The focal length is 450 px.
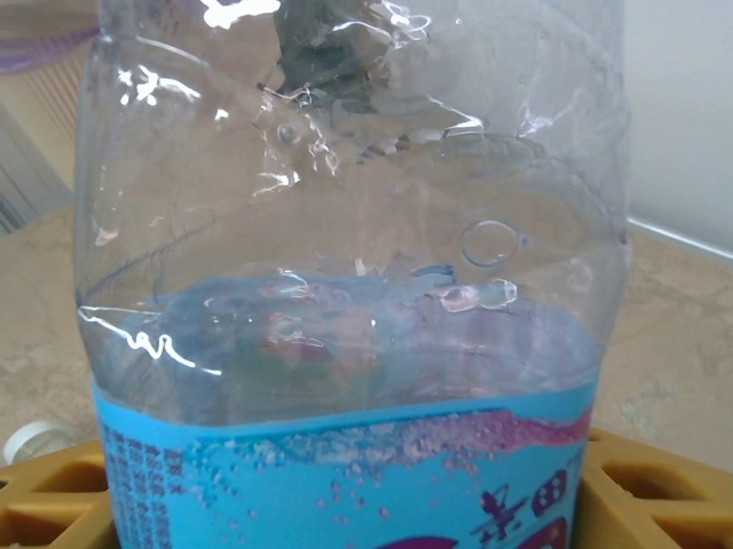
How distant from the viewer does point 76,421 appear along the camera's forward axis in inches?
15.98

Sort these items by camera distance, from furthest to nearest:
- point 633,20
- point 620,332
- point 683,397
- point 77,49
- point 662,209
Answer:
point 662,209, point 633,20, point 620,332, point 683,397, point 77,49

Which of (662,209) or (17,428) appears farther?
(662,209)

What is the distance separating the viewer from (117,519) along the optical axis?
0.182 ft

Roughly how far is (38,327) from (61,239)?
0.151 meters

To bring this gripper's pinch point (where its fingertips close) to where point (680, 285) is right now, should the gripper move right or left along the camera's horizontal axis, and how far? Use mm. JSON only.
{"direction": "right", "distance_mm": 330}

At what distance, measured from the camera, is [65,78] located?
30.7 centimetres

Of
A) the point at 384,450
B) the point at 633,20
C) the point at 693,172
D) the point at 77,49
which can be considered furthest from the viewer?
the point at 693,172

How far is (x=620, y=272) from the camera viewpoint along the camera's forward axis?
0.490 m

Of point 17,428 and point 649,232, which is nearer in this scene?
point 17,428

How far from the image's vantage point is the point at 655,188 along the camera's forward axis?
1.875 feet

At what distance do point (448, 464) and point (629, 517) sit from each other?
0.026 meters

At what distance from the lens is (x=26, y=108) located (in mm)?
333

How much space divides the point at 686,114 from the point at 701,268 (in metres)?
0.175

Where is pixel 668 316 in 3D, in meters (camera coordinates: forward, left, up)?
(0.441, -0.300, -0.044)

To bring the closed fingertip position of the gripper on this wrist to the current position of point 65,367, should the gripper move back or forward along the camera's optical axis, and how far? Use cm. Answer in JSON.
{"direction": "forward", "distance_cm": 35.4}

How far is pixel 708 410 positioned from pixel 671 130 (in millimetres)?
326

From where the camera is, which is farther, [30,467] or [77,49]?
[77,49]

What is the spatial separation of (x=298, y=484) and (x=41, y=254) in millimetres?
660

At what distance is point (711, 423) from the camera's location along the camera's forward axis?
36.6cm

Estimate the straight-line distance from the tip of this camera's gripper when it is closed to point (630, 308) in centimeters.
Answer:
44.7

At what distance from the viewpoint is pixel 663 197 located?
57.1 cm

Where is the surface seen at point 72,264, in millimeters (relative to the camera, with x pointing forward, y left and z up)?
(534, 347, 8)

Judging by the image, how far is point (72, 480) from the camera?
0.228 ft

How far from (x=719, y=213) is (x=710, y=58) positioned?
0.182m

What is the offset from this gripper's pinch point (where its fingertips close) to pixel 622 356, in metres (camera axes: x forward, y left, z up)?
(0.320, -0.238, -0.044)

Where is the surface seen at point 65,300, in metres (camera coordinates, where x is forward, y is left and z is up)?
(0.511, 0.340, -0.033)
